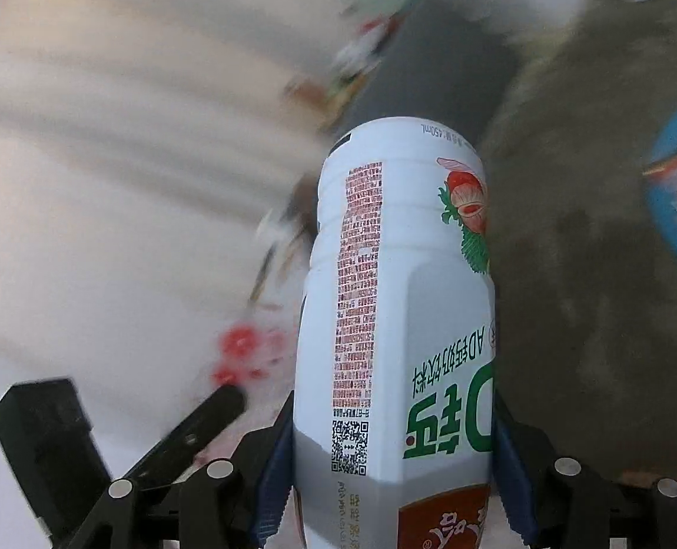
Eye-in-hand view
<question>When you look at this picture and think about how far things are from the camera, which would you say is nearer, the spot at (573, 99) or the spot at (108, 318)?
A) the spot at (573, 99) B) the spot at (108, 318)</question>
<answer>A</answer>
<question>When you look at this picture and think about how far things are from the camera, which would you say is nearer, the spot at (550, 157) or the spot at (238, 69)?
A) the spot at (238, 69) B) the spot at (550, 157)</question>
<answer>B</answer>
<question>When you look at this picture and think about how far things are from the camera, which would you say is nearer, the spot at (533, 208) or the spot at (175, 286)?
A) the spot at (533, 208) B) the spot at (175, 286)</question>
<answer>A</answer>
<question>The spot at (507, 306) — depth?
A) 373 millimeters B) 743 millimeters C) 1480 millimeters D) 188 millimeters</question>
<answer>B</answer>
